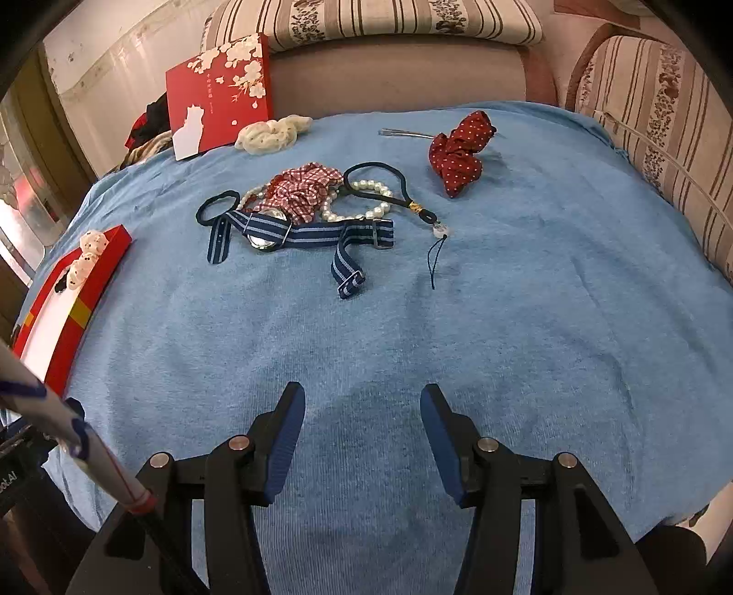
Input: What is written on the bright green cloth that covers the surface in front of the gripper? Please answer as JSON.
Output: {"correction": "The cloth covering the surface is blue, not bright green, and no writing is visible on it."}
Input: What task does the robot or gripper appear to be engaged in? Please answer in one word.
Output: Sorting
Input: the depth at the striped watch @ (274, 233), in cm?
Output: roughly 21.6 cm
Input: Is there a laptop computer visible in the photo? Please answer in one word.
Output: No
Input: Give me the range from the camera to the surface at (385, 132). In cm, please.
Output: roughly 33.4 cm
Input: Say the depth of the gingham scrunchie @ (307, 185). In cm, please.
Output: roughly 22.4 cm
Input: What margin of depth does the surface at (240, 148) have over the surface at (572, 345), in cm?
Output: roughly 24.3 cm
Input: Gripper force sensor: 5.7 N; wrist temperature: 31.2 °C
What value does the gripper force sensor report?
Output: The gripper force sensor reports 5.7 N.
